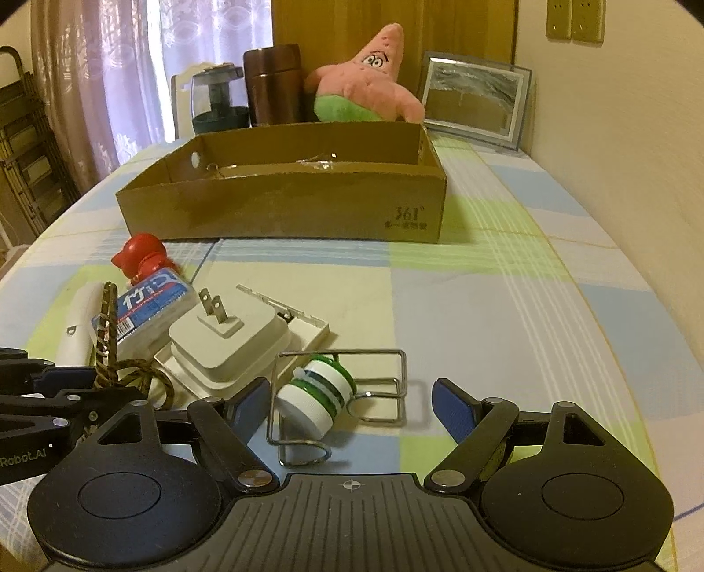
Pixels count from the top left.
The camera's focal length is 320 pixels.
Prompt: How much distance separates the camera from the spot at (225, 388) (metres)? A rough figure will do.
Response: Close to 0.16m.

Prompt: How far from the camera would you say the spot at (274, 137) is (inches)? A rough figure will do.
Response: I'd say 17in.

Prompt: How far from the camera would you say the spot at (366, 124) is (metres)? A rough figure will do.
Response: 0.41m from the camera.

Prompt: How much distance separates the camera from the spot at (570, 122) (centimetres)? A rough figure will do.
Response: It's roughly 37cm from the lens.

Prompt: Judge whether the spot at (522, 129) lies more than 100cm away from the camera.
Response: No.

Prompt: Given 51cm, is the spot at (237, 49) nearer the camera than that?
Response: No.

